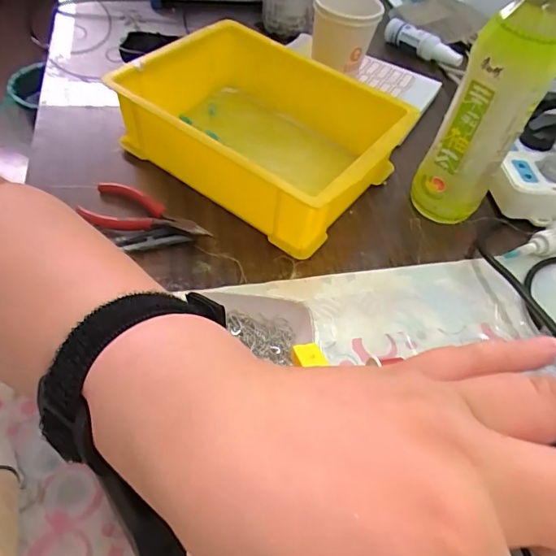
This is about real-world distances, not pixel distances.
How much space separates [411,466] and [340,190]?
0.27 meters

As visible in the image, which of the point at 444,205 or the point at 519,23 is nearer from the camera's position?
the point at 519,23

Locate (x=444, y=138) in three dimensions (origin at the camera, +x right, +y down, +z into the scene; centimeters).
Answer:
(14.3, -12.0, 40.1)

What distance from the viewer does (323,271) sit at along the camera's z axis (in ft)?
1.32

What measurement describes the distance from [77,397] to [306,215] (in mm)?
234

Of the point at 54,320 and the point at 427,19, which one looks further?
the point at 427,19

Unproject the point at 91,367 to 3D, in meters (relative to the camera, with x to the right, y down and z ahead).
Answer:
(-0.063, 0.030, 0.158)

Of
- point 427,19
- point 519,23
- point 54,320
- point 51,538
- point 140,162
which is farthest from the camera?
point 427,19

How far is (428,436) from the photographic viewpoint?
4.85 inches

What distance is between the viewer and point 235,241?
419 millimetres

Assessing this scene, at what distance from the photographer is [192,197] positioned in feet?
1.48

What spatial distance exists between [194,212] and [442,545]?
0.39 meters

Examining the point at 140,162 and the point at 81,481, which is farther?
the point at 140,162

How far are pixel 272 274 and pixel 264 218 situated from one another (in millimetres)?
50

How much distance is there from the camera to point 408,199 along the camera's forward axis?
0.48 metres

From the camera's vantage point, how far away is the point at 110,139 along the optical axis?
473 millimetres

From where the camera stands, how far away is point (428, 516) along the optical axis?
0.11m

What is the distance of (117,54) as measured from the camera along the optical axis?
1.817ft

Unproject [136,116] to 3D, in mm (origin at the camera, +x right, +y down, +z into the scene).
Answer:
(-126, -145, 419)

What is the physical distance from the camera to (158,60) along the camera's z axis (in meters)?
0.44

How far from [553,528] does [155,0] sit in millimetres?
719

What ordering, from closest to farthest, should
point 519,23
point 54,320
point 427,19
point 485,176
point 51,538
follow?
point 54,320 < point 51,538 < point 519,23 < point 485,176 < point 427,19

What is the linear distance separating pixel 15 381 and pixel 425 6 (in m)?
0.73
